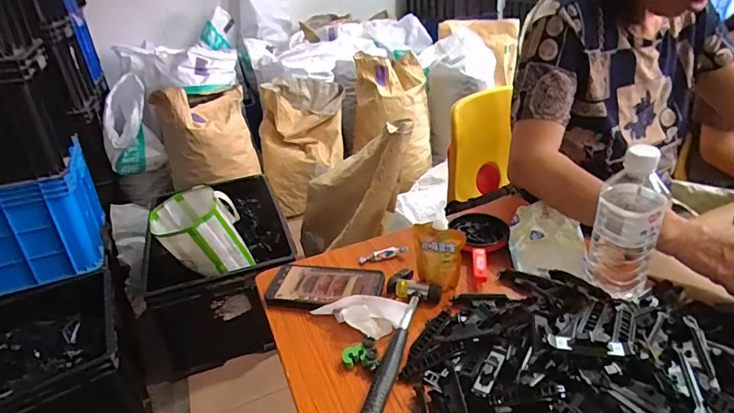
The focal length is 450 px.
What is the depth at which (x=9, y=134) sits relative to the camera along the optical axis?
118.7 cm

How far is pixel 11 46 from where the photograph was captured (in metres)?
1.194

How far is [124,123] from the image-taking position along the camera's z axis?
218.5 cm

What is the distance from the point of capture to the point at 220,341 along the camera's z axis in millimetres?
1348

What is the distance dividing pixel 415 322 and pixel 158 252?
3.496ft

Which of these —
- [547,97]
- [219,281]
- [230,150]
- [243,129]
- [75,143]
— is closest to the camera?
[547,97]

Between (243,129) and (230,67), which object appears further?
(230,67)

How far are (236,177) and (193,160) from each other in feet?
0.576

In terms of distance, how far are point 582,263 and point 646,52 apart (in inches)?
15.56

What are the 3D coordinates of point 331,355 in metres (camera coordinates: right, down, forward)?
(-0.043, 0.182, 0.548)

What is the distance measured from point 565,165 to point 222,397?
43.25 inches

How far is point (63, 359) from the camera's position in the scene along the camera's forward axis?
1.178 m

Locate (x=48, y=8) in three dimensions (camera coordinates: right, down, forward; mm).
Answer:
(-1471, -914, 2074)

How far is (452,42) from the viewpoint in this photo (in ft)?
6.716

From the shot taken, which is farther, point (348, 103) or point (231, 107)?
point (348, 103)

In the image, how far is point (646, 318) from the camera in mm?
504

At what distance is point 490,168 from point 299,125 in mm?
1122

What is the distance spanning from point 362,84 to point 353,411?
177.4cm

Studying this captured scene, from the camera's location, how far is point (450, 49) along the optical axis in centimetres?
207.0

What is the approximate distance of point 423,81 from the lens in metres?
2.093

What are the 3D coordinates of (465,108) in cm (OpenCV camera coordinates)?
(23.4, -23.2, 107.0)

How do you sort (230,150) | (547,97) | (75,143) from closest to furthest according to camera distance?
(547,97), (75,143), (230,150)

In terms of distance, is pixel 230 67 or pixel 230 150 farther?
pixel 230 67
